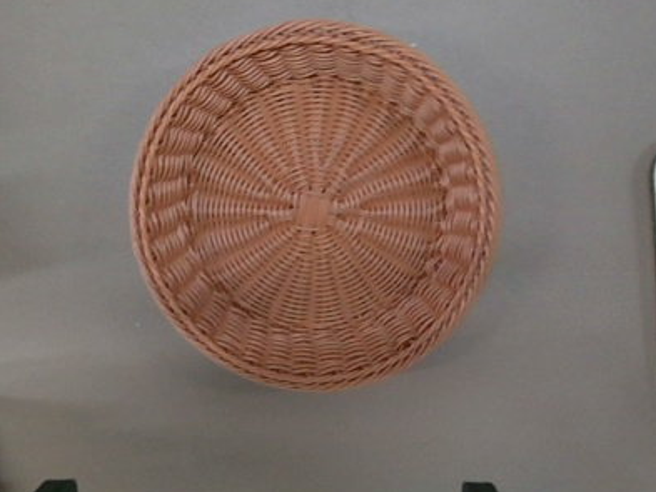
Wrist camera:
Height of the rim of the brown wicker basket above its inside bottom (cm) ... 4.6 cm
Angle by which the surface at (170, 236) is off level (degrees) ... 56°
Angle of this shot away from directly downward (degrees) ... 9°
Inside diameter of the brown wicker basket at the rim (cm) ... 27.6 cm
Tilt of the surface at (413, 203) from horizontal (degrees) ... 2°
